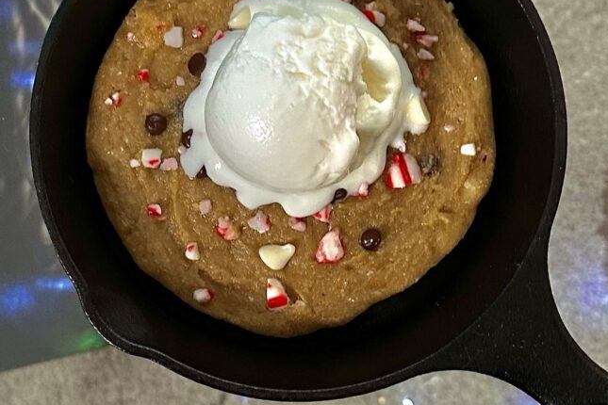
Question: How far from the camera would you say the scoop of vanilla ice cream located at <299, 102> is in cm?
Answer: Its depth is about 38.0 centimeters.

